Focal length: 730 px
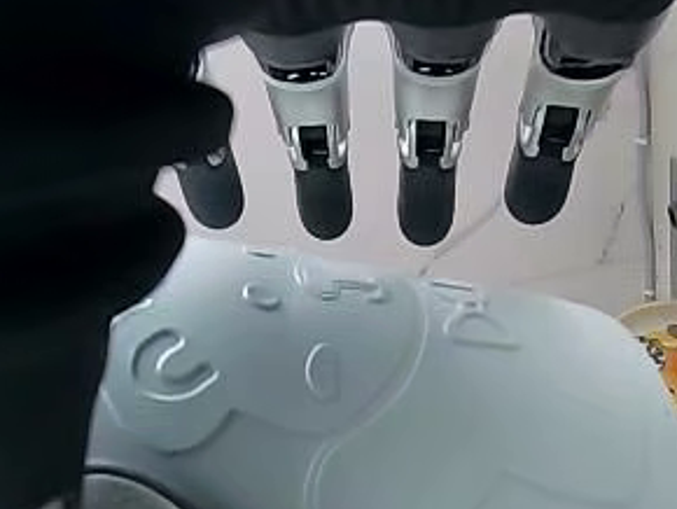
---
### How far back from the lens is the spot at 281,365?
roughly 12.9 cm

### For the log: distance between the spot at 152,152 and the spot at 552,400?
roughly 9.2 cm

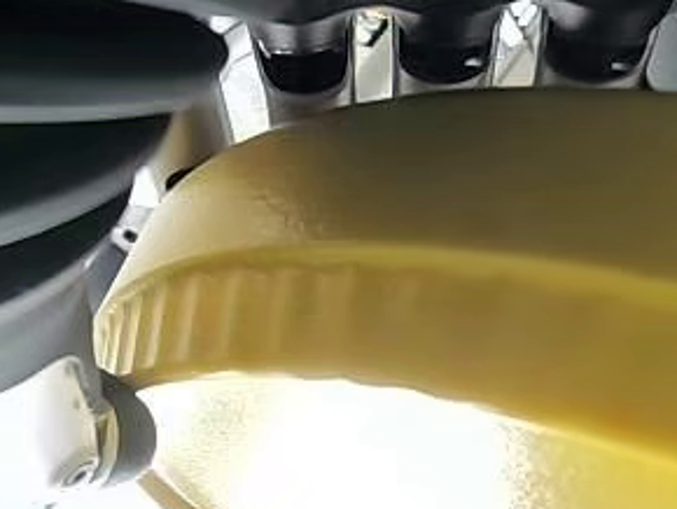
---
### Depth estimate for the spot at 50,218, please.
roughly 6.5 cm

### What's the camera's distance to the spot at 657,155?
roughly 7.3 cm

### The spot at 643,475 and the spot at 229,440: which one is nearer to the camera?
the spot at 643,475

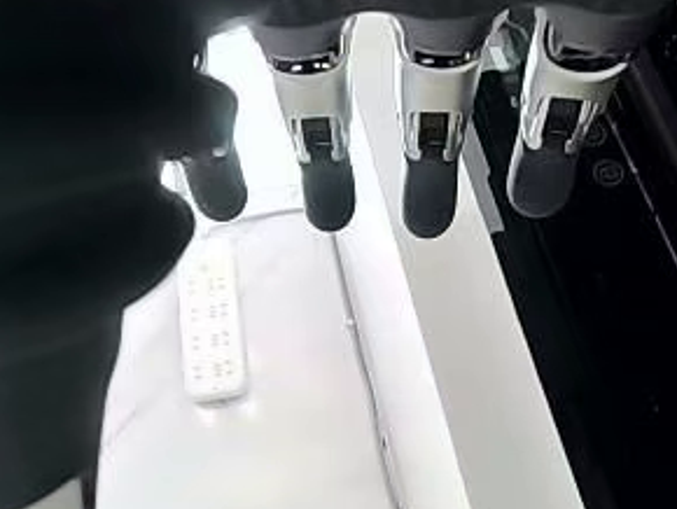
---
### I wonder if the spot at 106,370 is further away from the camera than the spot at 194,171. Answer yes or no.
no

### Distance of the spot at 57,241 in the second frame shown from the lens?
roughly 7.0 cm

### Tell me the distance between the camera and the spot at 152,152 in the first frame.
roughly 6.5 cm

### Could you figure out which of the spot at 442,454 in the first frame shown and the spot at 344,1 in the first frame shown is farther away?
the spot at 442,454 in the first frame shown

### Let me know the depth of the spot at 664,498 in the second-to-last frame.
roughly 10.3 cm

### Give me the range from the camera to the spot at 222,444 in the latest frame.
roughly 71.6 cm

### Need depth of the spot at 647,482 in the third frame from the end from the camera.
roughly 12.4 cm

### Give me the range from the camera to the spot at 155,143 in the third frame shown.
roughly 6.8 cm

